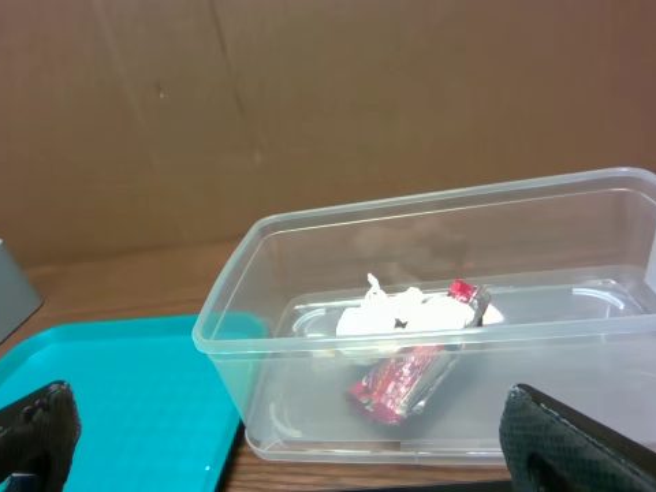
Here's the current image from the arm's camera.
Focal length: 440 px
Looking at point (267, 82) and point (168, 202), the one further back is point (168, 202).
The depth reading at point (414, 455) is 287 millimetres.
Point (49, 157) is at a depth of 621 millimetres.
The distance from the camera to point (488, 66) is 533 millimetres.
